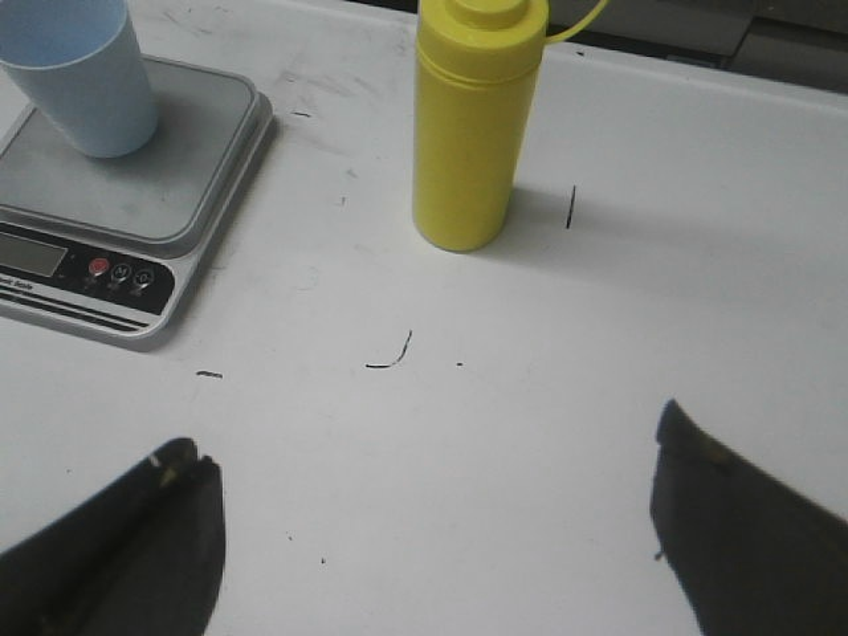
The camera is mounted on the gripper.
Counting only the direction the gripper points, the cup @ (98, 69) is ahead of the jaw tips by twenty-eight centimetres.
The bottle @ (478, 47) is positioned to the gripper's right.
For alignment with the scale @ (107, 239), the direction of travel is left.
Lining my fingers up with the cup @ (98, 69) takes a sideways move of eighteen centimetres to the left.
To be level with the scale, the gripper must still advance twenty-nine centimetres.
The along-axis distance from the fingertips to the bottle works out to twenty-one centimetres.
